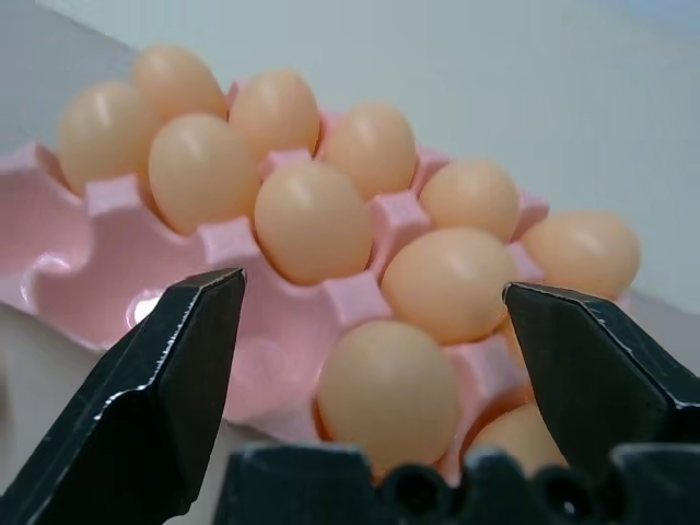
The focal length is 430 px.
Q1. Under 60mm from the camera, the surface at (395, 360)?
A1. no

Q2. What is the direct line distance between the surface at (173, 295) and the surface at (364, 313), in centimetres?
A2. 7cm

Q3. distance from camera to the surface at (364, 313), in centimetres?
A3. 13cm

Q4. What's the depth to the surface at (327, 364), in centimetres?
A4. 12cm

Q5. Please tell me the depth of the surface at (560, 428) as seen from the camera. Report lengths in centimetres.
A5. 8cm

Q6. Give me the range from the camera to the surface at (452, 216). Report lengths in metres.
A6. 0.15m

